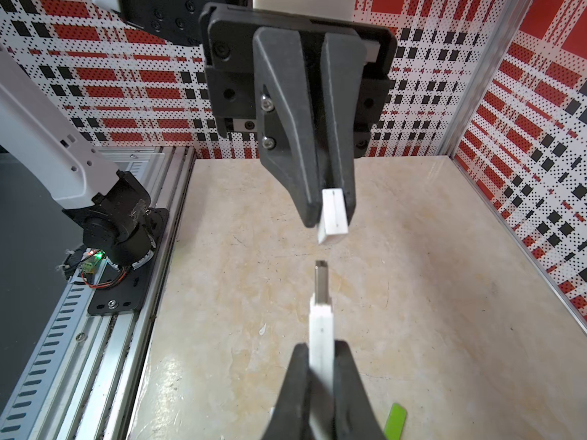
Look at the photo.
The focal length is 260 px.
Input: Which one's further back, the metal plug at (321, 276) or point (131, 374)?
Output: point (131, 374)
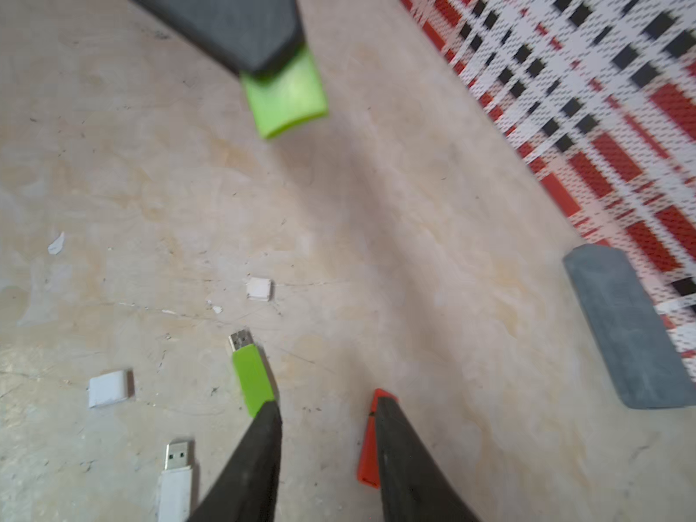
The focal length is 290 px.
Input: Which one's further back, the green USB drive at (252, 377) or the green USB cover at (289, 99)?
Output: green USB drive
